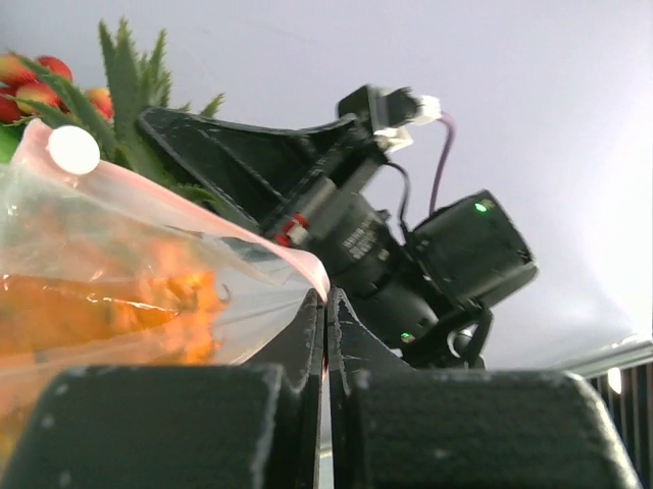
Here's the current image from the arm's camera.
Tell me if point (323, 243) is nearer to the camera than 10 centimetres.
No
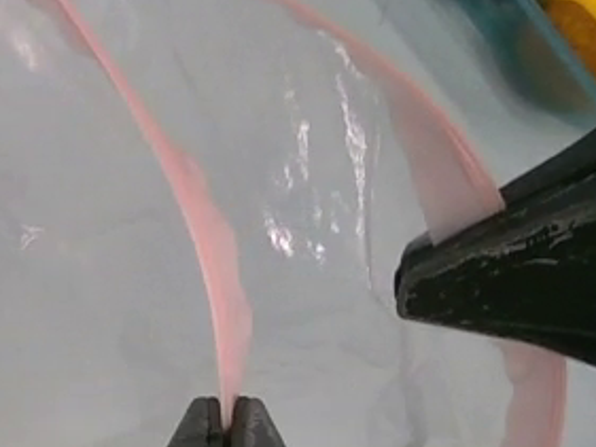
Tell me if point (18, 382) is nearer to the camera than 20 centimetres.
No
